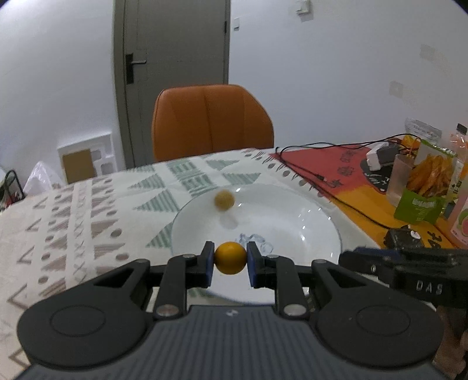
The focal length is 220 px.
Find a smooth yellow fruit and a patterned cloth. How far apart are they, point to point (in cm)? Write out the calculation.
Smooth yellow fruit: pixel (230, 255), depth ≈ 12.9 cm
Patterned cloth: pixel (62, 238), depth ≈ 26.1 cm
Gap in the image plane ≈ 26.8 cm
Depth gap = 26.1 - 12.9 = 13.2 cm
Total distance = sqrt(gap in the image plane^2 + depth gap^2) = sqrt(26.8^2 + 13.2^2) = 29.9 cm
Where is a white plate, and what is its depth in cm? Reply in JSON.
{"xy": [286, 224], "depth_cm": 30.6}
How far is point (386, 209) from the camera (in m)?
0.368
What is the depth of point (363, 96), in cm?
68.8
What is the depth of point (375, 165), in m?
0.503
